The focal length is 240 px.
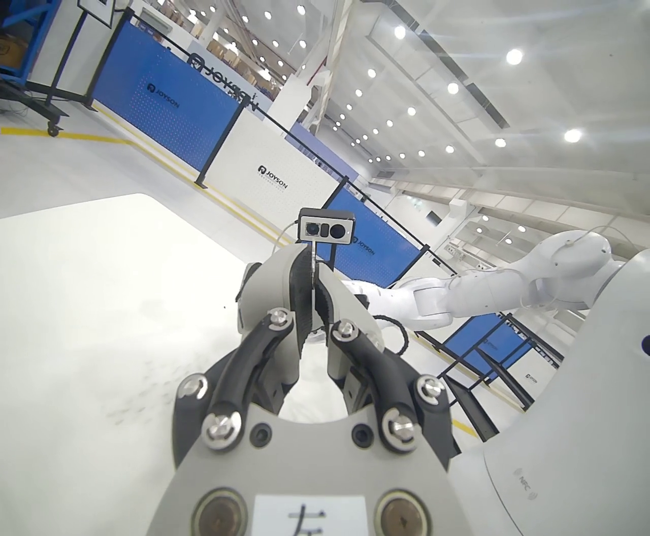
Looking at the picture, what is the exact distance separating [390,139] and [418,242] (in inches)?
169.78

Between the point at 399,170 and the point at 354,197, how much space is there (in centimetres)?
464.5

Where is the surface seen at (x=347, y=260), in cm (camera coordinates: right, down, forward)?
(44.7, -12.2, 352.5)

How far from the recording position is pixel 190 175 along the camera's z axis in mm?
3009

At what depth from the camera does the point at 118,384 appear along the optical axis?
25.4cm

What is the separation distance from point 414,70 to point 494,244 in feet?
13.06

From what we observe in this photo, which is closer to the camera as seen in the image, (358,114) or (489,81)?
(489,81)

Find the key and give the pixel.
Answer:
(315, 264)

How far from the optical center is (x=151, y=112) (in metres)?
2.61

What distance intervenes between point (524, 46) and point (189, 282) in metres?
4.52

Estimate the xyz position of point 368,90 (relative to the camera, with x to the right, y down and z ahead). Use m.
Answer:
(1.194, -4.049, 5.359)

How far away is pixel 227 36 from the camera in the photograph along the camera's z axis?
18.250ft

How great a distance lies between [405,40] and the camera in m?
3.76

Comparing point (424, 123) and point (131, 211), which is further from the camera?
point (424, 123)

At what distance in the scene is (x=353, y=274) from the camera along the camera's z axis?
3.63 meters

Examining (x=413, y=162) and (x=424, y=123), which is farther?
(x=413, y=162)

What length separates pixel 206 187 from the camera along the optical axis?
9.970 ft

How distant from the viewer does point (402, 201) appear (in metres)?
6.17
